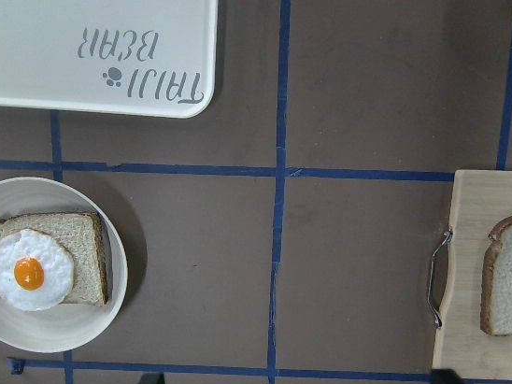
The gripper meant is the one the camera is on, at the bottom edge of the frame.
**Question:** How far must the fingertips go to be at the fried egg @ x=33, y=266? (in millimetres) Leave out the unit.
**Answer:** 400

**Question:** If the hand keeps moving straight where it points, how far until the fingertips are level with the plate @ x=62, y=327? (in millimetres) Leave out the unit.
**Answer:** 333

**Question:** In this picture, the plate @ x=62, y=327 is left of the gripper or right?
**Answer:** left

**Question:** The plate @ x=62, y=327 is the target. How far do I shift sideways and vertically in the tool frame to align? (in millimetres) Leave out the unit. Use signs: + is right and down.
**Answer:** (-245, 99)

